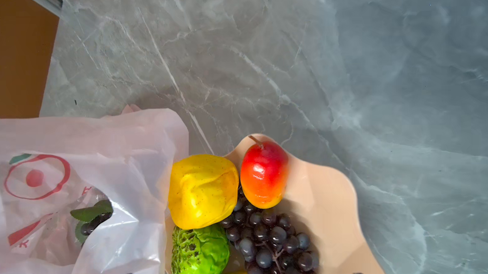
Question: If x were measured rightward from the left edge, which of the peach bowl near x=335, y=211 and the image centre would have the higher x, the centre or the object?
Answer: the object

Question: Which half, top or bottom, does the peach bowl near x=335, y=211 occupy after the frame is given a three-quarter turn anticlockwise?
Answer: bottom

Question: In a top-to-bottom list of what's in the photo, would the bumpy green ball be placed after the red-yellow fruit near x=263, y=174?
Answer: yes

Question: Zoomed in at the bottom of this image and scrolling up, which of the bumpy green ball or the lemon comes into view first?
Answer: the bumpy green ball

